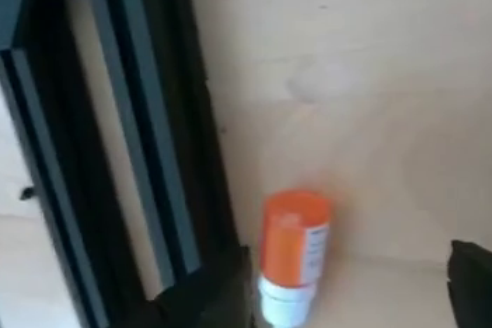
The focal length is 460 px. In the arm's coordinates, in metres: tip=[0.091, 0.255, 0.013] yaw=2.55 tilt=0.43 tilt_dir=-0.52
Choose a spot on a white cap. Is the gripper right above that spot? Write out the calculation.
White cap: pixel (288, 303)
Spot straight below the gripper: (373, 216)
Error right in the picture ≈ -0.017 m
Error up in the picture ≈ -0.021 m
Picture right, in the arm's axes = (cos(yaw), sin(yaw)) = (cos(2.55), sin(2.55)) = (-0.830, 0.558)
Picture up, in the arm's axes = (-sin(yaw), cos(yaw)) = (-0.558, -0.830)
Move = error right · picture right + error up · picture up = -0.017 · (-0.830, 0.558) + (-0.021) · (-0.558, -0.830) = (0.026, 0.008) m
Goal = tip + move = (0.091, 0.255) + (0.026, 0.008) = (0.117, 0.263) m
Length of the move = √(0.026² + 0.008²) = 0.027 m
Lined up (within 0.02 m)? 0.027 ≥ 0.02, so no
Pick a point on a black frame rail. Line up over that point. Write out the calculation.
Black frame rail: pixel (154, 129)
Spot straight below the gripper: (373, 216)
Error right in the picture ≈ -0.057 m
Error up in the picture ≈ 0.024 m
Picture right, in the arm's axes = (cos(yaw), sin(yaw)) = (cos(2.55), sin(2.55)) = (-0.830, 0.558)
Picture up, in the arm's axes = (-sin(yaw), cos(yaw)) = (-0.558, -0.830)
Move = error right · picture right + error up · picture up = -0.057 · (-0.830, 0.558) + 0.024 · (-0.558, -0.830) = (0.034, -0.052) m
Goal = tip + move = (0.091, 0.255) + (0.034, -0.052) = (0.125, 0.203) m
Length of the move = √(0.034² + (-0.052)²) = 0.062 m
Lined up to begin with (within 0.02 m)? 0.062 ≥ 0.02, so no
